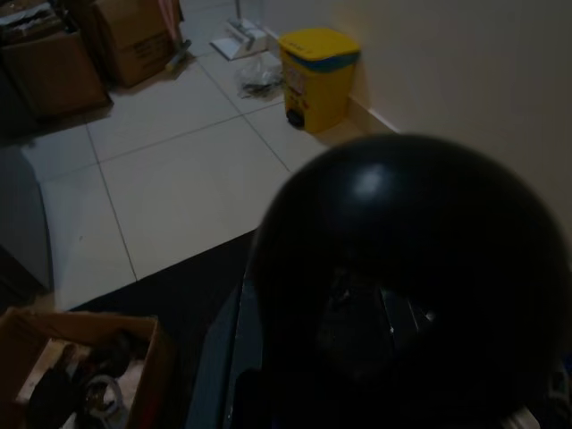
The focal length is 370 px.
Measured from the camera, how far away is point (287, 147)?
43.35 inches

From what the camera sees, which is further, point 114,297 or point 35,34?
point 35,34

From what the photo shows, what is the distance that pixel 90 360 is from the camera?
599 mm

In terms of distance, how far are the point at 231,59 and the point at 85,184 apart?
803 mm

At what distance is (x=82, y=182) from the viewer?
1.009 metres

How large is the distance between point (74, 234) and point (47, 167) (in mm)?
300

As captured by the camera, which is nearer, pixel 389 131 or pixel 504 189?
pixel 504 189

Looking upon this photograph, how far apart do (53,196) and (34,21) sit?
1.731 ft

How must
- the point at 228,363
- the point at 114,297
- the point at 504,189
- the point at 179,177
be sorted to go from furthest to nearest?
the point at 179,177, the point at 114,297, the point at 504,189, the point at 228,363

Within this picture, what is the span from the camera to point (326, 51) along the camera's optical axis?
1.001m

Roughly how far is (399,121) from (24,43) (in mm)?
1098

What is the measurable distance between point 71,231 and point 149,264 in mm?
240

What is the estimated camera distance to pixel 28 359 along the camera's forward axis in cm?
59.9

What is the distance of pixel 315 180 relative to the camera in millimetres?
97

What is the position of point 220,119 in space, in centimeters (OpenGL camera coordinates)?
(-23.3, 30.8, -121.4)

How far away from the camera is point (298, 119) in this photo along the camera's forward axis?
3.769 feet

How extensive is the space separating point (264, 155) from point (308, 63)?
0.285 m

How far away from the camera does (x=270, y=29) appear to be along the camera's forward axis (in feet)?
4.841

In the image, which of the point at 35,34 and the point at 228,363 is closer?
the point at 228,363

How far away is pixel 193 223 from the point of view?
90.5cm

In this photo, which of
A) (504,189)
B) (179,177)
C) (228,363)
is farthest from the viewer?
(179,177)

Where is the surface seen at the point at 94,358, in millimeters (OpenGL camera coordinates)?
(-324, -244, -596)

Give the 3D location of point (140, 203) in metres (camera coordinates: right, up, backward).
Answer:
(-0.391, 0.021, -0.949)
